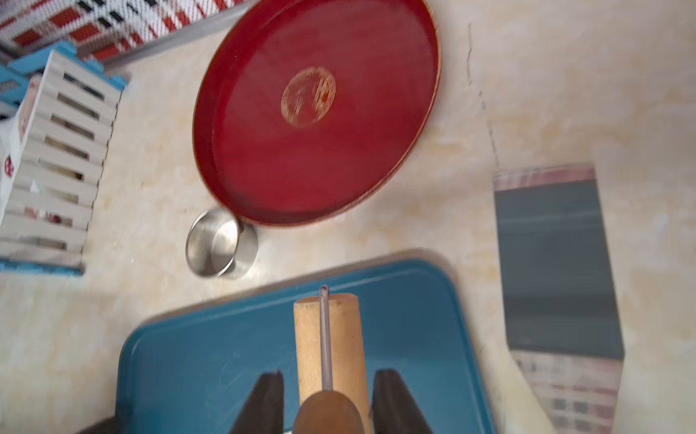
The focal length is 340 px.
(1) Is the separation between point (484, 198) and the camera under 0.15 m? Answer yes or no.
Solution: no
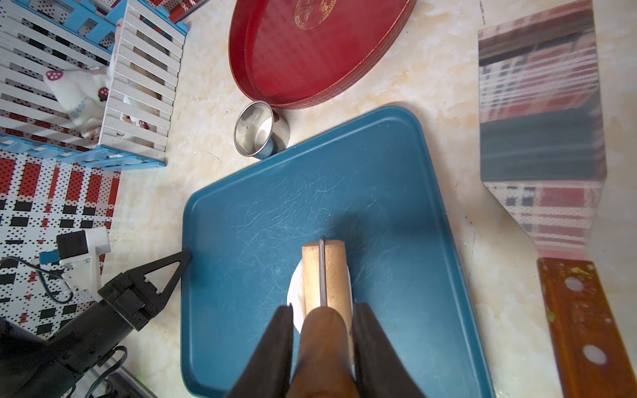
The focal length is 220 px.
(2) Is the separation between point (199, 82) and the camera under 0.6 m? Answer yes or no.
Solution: yes
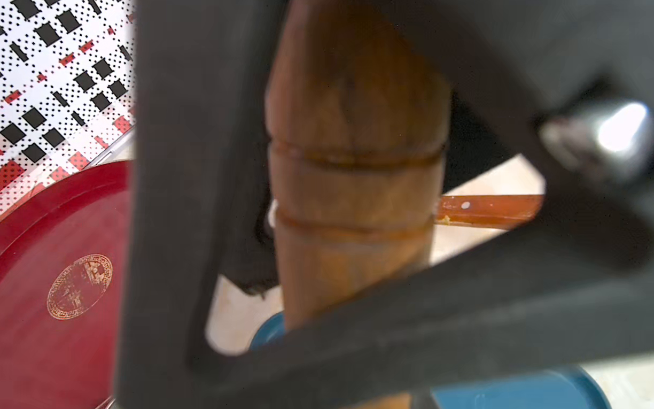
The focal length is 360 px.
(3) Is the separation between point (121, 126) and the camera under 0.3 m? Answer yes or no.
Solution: no
